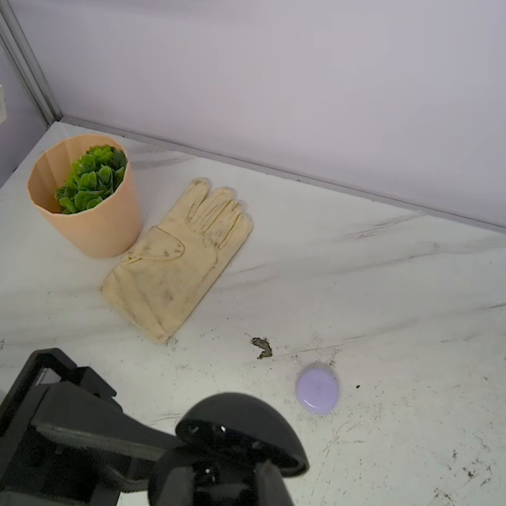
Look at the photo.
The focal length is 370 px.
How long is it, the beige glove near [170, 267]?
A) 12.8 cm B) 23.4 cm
B
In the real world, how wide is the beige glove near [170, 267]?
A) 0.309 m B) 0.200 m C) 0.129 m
C
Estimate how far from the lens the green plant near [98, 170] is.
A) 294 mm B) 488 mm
B
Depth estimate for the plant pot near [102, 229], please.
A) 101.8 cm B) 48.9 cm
B
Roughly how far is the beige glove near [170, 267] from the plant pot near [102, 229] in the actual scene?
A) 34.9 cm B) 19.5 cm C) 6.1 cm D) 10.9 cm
D
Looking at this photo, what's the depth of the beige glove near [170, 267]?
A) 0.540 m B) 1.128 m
A
